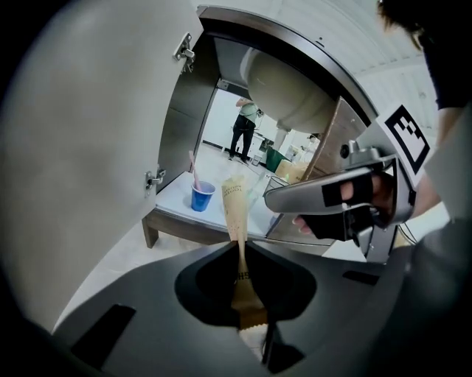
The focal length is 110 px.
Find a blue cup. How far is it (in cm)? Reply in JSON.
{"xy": [200, 198], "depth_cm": 29.5}
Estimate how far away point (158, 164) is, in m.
0.257
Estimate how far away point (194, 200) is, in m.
0.302
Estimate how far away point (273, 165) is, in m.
3.159
